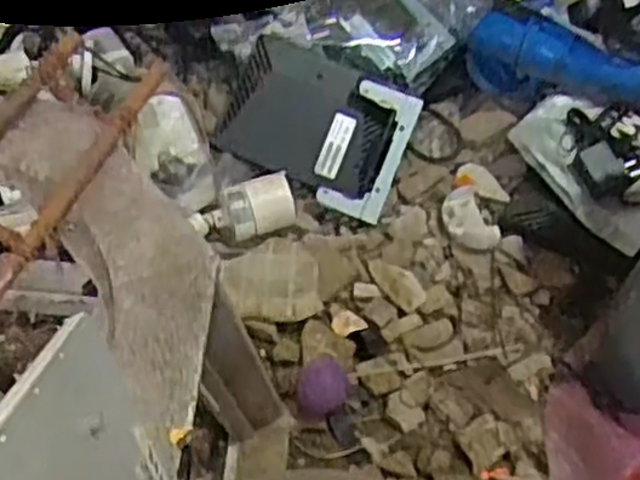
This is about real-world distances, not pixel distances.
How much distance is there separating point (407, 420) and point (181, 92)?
472 mm

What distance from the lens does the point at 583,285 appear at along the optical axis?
950 millimetres

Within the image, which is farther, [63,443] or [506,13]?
[506,13]

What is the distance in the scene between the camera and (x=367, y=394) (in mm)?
886

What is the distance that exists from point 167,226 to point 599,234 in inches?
21.66

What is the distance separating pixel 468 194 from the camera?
3.307ft

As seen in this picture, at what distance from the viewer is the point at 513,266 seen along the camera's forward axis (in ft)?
3.19

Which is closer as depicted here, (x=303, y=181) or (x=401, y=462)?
(x=401, y=462)

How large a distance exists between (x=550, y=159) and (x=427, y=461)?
367mm

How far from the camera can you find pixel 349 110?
1013 millimetres

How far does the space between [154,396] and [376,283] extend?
0.49 meters

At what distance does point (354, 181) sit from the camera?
3.272ft

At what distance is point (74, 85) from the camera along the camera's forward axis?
23.54 inches

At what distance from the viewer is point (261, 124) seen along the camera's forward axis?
3.290 feet

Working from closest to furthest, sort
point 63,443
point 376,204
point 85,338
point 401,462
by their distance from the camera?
point 63,443 → point 85,338 → point 401,462 → point 376,204

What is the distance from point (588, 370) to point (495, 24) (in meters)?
0.42

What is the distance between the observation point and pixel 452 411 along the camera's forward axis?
87.7 centimetres

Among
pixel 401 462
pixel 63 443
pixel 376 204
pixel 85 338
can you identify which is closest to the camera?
pixel 63 443

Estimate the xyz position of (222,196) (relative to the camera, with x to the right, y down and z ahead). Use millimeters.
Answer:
(-107, -47, 939)

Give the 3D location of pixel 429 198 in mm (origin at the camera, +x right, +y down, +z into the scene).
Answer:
(130, -50, 1019)

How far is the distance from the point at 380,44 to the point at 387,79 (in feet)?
0.14

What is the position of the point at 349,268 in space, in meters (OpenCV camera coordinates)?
(0.033, 0.032, 0.965)
